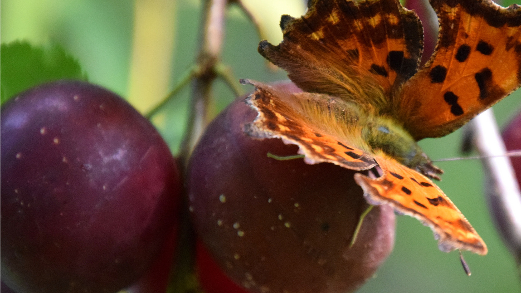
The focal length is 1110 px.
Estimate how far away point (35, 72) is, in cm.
16.7
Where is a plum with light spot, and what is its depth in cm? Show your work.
Location: (282, 217)
Opposite edges: (194, 151), (366, 279)
Span in pixels = √((366 − 194)² + (279 − 151)²) = 214 px
True span ≈ 2.9 cm
Distance from the camera = focal length × true span / span in pixels = 1110 × 2.9 / 214 = 15.0 cm
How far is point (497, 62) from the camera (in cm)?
15.3
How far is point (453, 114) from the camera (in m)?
0.162
